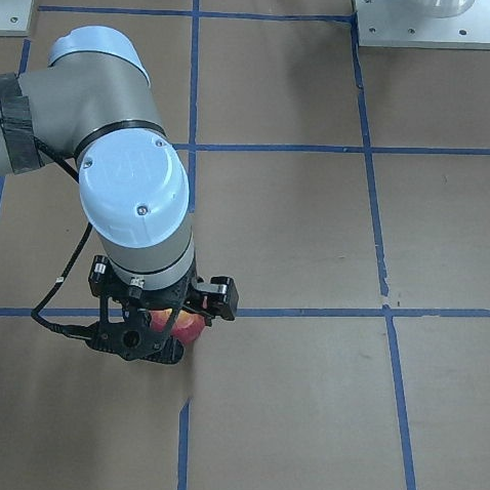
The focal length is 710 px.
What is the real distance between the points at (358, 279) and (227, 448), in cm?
25.9
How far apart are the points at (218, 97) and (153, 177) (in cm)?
53.0
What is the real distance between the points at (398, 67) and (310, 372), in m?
0.484
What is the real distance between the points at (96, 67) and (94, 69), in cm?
0.2
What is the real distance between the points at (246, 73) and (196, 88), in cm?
7.8
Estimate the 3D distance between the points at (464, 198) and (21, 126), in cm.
62.0
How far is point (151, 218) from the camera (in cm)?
50.0
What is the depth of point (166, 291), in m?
0.627
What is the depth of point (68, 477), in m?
0.753
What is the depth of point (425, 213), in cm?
93.9
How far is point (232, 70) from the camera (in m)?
1.041
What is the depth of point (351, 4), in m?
1.103
